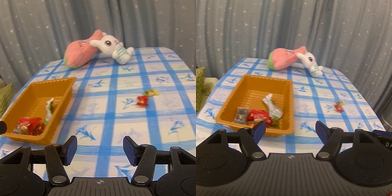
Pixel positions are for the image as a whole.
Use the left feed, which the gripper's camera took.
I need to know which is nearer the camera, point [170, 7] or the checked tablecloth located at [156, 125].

In the depth comparison of point [170, 7] and the checked tablecloth located at [156, 125], the closer one is the checked tablecloth located at [156, 125].

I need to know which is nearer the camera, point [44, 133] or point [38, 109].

In the depth comparison of point [44, 133] and point [38, 109], the closer one is point [44, 133].

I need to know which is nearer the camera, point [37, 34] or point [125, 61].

In the depth comparison of point [37, 34] and point [125, 61], the closer one is point [125, 61].

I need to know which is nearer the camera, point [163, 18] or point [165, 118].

In the depth comparison of point [163, 18] and point [165, 118], the closer one is point [165, 118].

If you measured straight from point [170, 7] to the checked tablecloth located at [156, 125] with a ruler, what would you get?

In the real scene, point [170, 7] and the checked tablecloth located at [156, 125] are separated by 29.8 inches, point to point.

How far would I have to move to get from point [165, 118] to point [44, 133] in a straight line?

A straight line from point [165, 118] to point [44, 133] would be 11.9 inches long.

